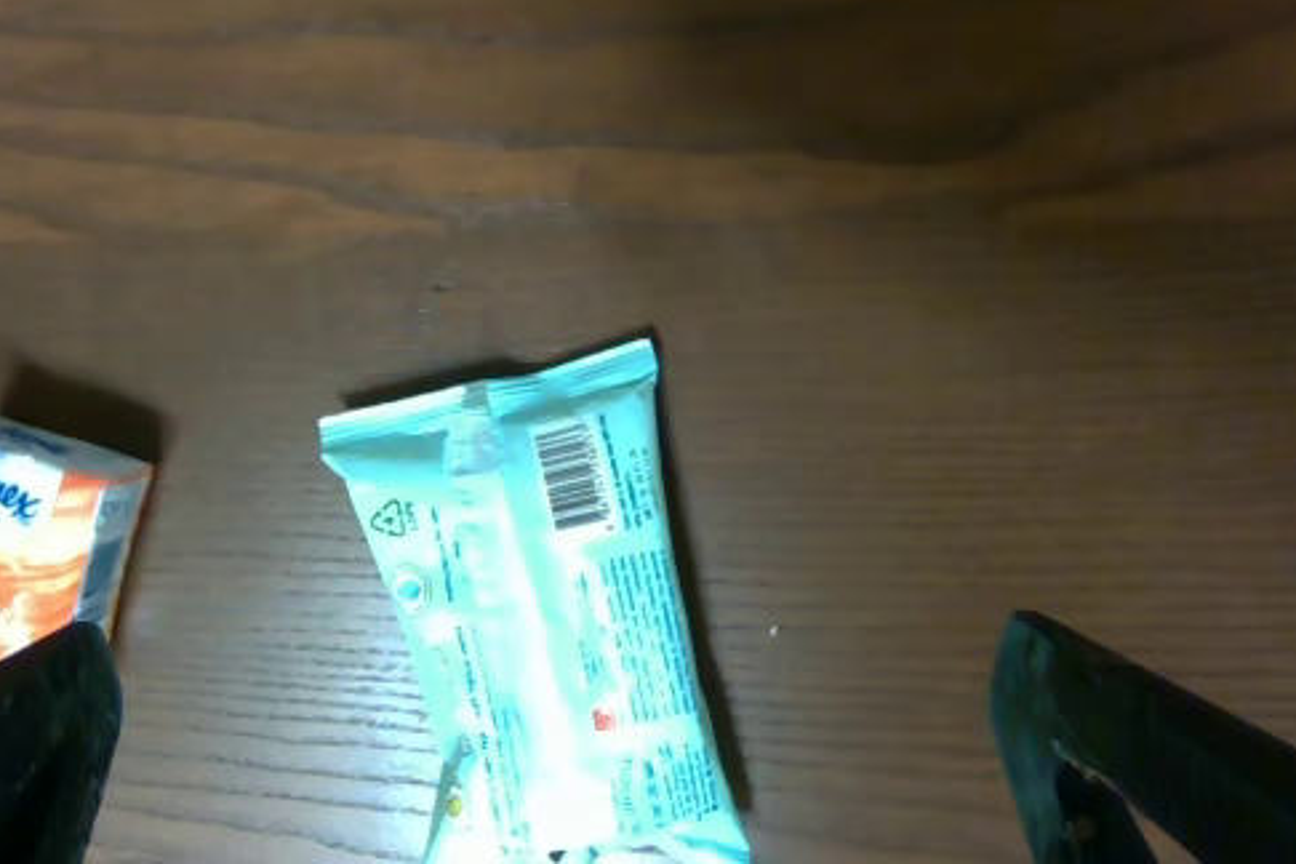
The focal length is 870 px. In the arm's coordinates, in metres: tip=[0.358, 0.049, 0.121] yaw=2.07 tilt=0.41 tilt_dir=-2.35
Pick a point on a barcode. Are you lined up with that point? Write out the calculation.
Barcode: pixel (566, 452)
Where the gripper would land: (598, 512)
Offset right in the picture ≈ -0.007 m
Offset up in the picture ≈ 0.014 m
Picture right, in the arm's axes = (cos(yaw), sin(yaw)) = (cos(2.07), sin(2.07)) = (-0.479, 0.878)
Picture up, in the arm's axes = (-sin(yaw), cos(yaw)) = (-0.878, -0.479)
Move = offset right · picture right + offset up · picture up = -0.007 · (-0.479, 0.878) + 0.014 · (-0.878, -0.479) = (-0.009, -0.013) m
Target = tip + move = (0.358, 0.049) + (-0.009, -0.013) = (0.349, 0.036) m
Distance to move = √((-0.009)² + (-0.013)²) = 0.016 m
Lined up (within 0.02 m)? 0.016 < 0.02, so yes
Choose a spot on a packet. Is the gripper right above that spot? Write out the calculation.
Packet: pixel (22, 502)
Where the gripper would land: (598, 512)
Offset right in the picture ≈ -0.141 m
Offset up in the picture ≈ 0.001 m
Picture right, in the arm's axes = (cos(yaw), sin(yaw)) = (cos(2.07), sin(2.07)) = (-0.479, 0.878)
Picture up, in the arm's axes = (-sin(yaw), cos(yaw)) = (-0.878, -0.479)
Move = offset right · picture right + offset up · picture up = -0.141 · (-0.479, 0.878) + 0.001 · (-0.878, -0.479) = (0.067, -0.124) m
Target = tip + move = (0.358, 0.049) + (0.067, -0.124) = (0.425, -0.075) m
Distance to move = √(0.067² + (-0.124)²) = 0.141 m
Lined up (within 0.02 m)? 0.141 ≥ 0.02, so no
